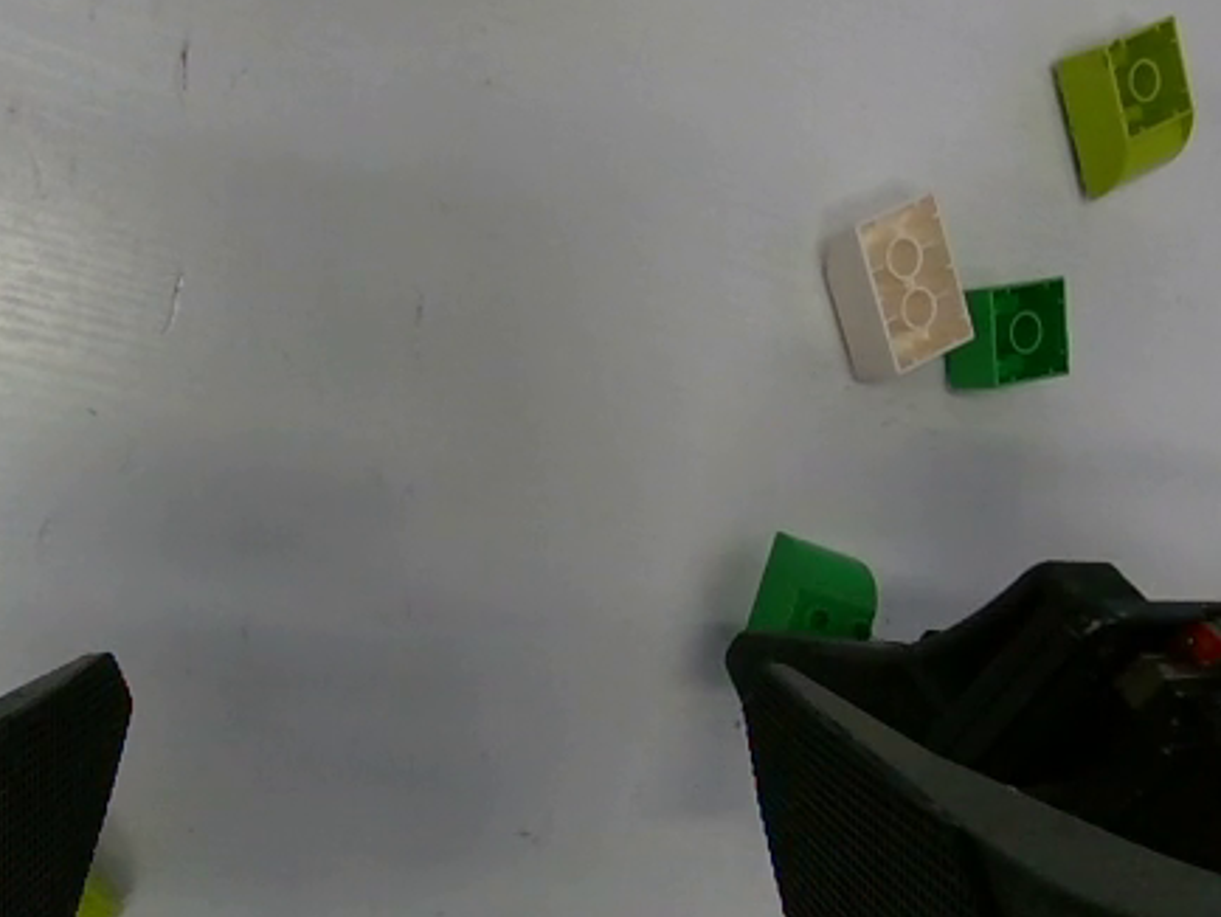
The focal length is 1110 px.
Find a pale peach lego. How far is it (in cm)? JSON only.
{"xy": [896, 285], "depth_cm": 32.6}
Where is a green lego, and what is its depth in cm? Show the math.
Location: (811, 586)
Endpoints: (760, 579), (875, 617)
Size in the image = √((875 − 760)² + (617 − 579)²) = 121 px
True size ≈ 3.7 cm
Depth = focal length × true size / size in the image = 1110 × 3.7 / 121 = 33.9 cm
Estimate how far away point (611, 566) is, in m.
0.327
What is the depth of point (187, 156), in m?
0.273
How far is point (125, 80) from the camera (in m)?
0.266
